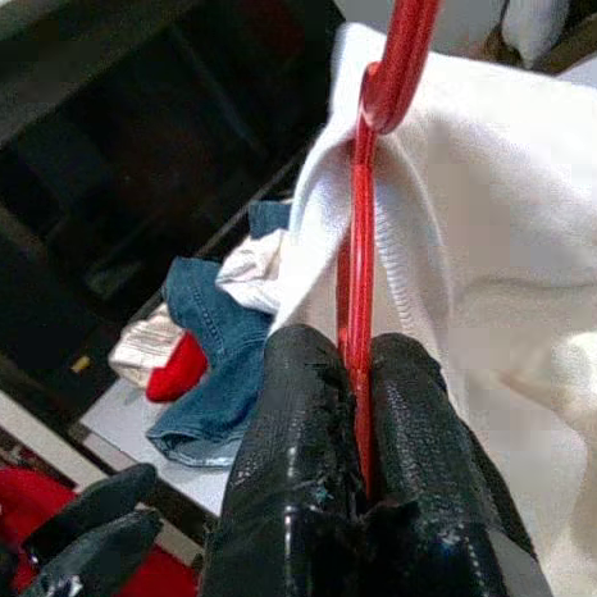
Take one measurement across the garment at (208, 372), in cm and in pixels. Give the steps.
True size ~ 19.8 cm
Endpoints: (197, 465), (219, 289)
Apparent size = sqrt((219 - 197)**2 + (465 - 289)**2) = 177 px
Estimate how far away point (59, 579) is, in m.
0.225
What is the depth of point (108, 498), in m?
0.298
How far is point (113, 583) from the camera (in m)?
0.237
